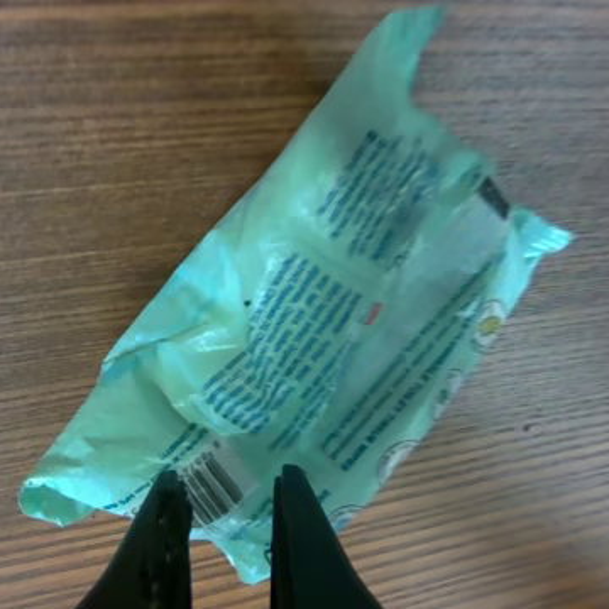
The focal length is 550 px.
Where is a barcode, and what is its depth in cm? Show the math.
Position in the image: (215, 496)
Edges: (188, 467), (225, 513)
Size in pixels = √((225 − 188)² + (513 − 467)²) = 59 px
Physical size ≈ 1.3 cm
Depth = focal length × physical size ÷ size in pixels = 550 × 1.3 ÷ 59 = 12.1 cm
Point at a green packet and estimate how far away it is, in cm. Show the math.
Position in the image: (295, 357)
Edges: (204, 238), (432, 425)
Size in pixels = √((432 − 204)² + (425 − 238)²) = 295 px
Physical size ≈ 6.4 cm
Depth = focal length × physical size ÷ size in pixels = 550 × 6.4 ÷ 295 = 11.9 cm
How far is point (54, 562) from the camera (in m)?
0.164
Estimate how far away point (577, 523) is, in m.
0.228
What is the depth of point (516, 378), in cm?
17.9
